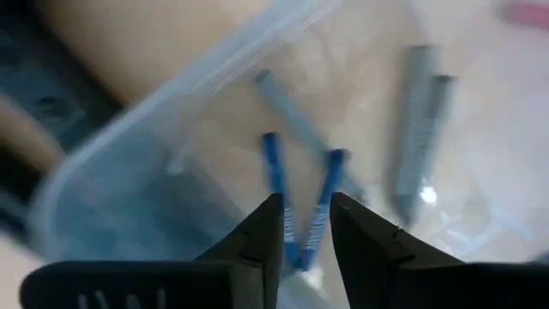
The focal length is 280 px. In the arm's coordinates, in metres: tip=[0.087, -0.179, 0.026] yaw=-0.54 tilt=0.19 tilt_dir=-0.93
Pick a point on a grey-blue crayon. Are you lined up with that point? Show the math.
Grey-blue crayon: pixel (430, 121)
Spot straight below the gripper: (284, 165)
Error right in the image ≈ 0.077 m
Error up in the image ≈ 0.021 m
Image right, in the arm's axes = (cos(yaw), sin(yaw)) = (cos(-0.54), sin(-0.54)) = (0.858, -0.514)
Image up, in the arm's axes = (-sin(yaw), cos(yaw)) = (0.514, 0.858)
Move = error right × image right + error up × image up = 0.077 × (0.858, -0.514) + 0.021 × (0.514, 0.858) = (0.077, -0.022) m
Target = tip + move = (0.087, -0.179) + (0.077, -0.022) = (0.164, -0.201) m
Length of the move = √(0.077² + (-0.022)²) = 0.080 m
Lined up (within 0.02 m)? 0.080 ≥ 0.02, so no
